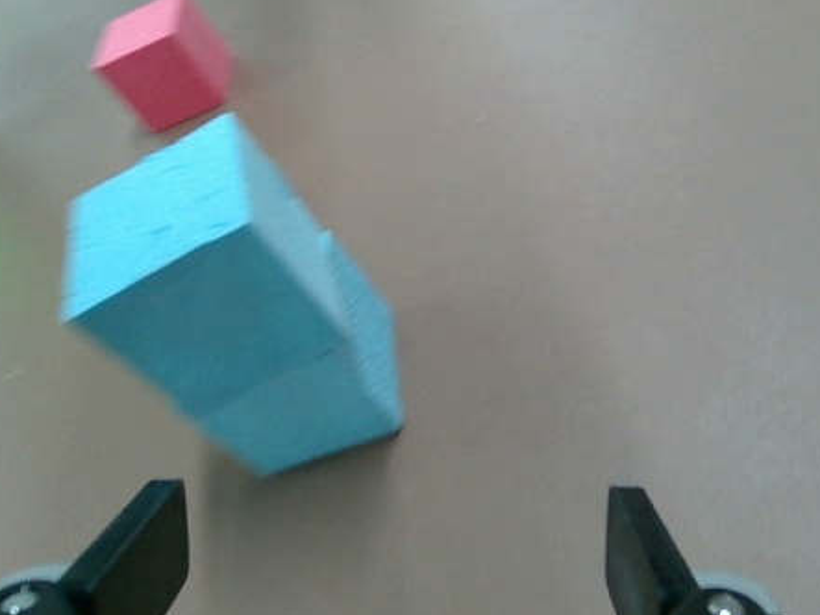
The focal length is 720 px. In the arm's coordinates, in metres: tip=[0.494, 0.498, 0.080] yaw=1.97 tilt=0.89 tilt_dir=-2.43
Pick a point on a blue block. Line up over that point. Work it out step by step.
Blue block: pixel (337, 402)
Where the gripper would land: (515, 595)
Offset right in the image: about -0.053 m
Offset up in the image: about 0.064 m
Image right, in the arm's axes = (cos(yaw), sin(yaw)) = (cos(1.97), sin(1.97)) = (-0.389, 0.921)
Image up, in the arm's axes = (-sin(yaw), cos(yaw)) = (-0.921, -0.389)
Move = offset right * image right + offset up * image up = -0.053 * (-0.389, 0.921) + 0.064 * (-0.921, -0.389) = (-0.038, -0.074) m
New position = tip + move = (0.494, 0.498) + (-0.038, -0.074) = (0.456, 0.424) m
Length of the move = sqrt((-0.038)^2 + (-0.074)^2) = 0.083 m
Already lined up (within 0.02 m)? 0.083 >= 0.02, so no
